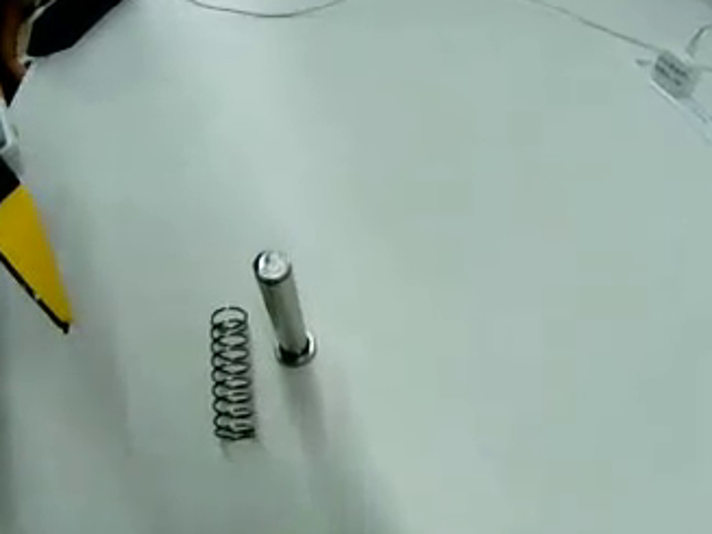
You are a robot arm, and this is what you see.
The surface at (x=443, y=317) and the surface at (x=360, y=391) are 4.8cm apart.
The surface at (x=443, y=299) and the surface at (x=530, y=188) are 9.2cm apart.
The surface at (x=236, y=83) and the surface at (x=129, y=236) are 14.5cm apart.
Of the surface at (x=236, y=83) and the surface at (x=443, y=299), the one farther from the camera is the surface at (x=236, y=83).
